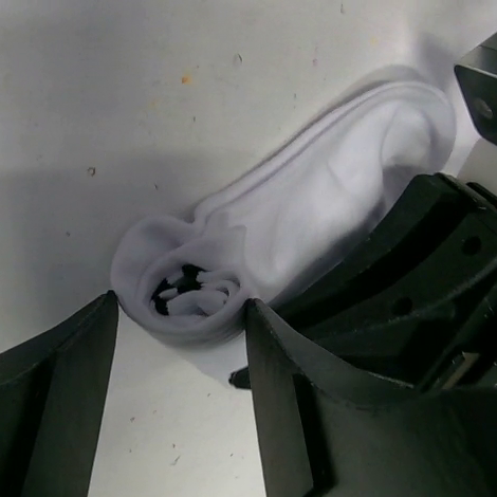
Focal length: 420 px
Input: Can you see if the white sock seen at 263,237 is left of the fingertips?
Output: No.
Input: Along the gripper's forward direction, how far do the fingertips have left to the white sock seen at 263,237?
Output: Close to 4.0 centimeters.
